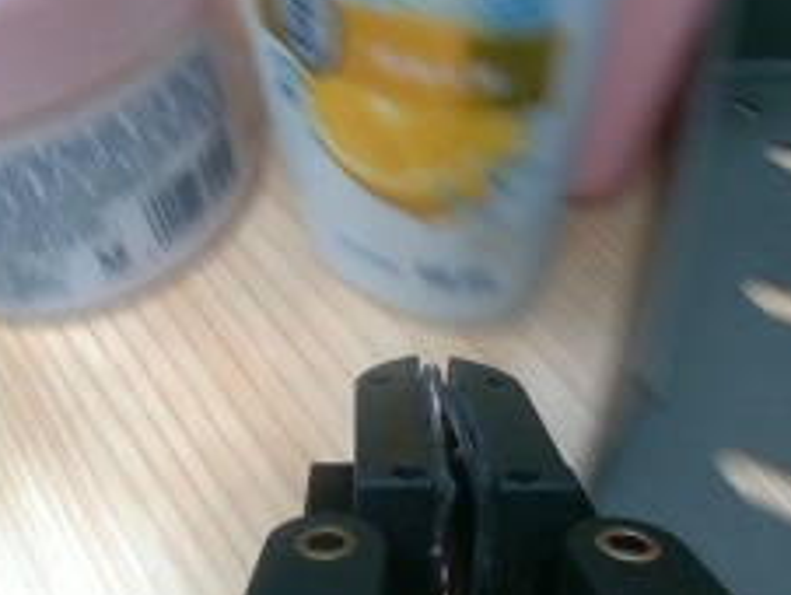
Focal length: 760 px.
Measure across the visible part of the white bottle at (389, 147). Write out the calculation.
True size ~ 5.3 cm
Edges: (281, 147), (575, 147)
Apparent size = 575 - 281 = 294 px
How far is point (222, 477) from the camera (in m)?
0.142
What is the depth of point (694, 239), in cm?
16.2
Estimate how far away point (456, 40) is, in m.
0.098
